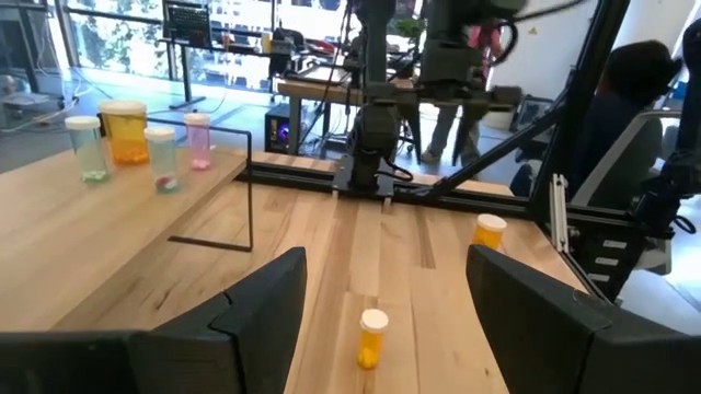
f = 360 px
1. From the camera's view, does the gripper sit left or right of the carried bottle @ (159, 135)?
Right.
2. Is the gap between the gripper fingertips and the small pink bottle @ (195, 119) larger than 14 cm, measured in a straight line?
Yes.
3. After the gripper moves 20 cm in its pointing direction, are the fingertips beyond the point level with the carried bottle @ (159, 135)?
No.
